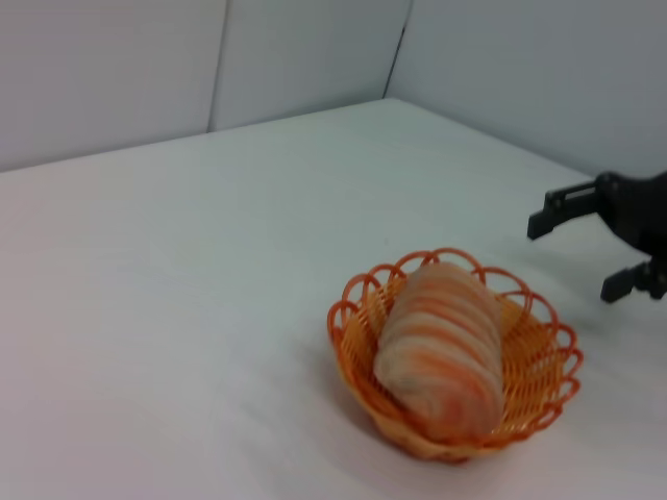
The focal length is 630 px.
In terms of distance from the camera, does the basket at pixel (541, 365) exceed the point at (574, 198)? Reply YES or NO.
NO

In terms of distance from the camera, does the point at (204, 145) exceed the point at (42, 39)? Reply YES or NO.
YES

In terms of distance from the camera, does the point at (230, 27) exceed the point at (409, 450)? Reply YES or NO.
YES

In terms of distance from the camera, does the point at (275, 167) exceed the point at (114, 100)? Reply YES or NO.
YES

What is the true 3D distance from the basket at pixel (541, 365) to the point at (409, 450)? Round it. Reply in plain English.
Somewhere around 10cm.

